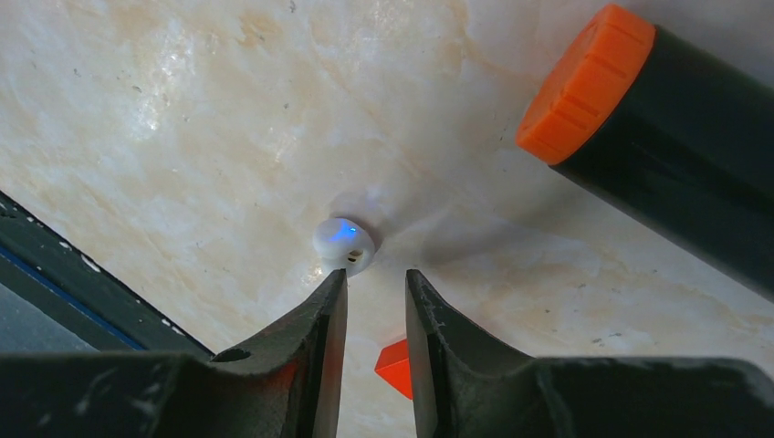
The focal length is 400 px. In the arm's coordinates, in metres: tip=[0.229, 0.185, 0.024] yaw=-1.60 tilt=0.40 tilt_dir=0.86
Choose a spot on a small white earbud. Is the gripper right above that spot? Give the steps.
Small white earbud: at (342, 242)
Where the gripper would land: (385, 257)
Gap right in the picture ≈ -0.013 m
Gap up in the picture ≈ 0.013 m
Picture right, in the arm's axes = (cos(yaw), sin(yaw)) = (cos(-1.60), sin(-1.60)) = (-0.029, -1.000)
Picture up, in the arm's axes = (-sin(yaw), cos(yaw)) = (1.000, -0.029)
Move = gap right × picture right + gap up × picture up = -0.013 × (-0.029, -1.000) + 0.013 × (1.000, -0.029) = (0.013, 0.013) m
New position = tip + move = (0.229, 0.185) + (0.013, 0.013) = (0.242, 0.198) m
Length of the move = √(0.013² + 0.013²) = 0.018 m
Lined up (within 0.02 m)? 0.018 < 0.02, so yes
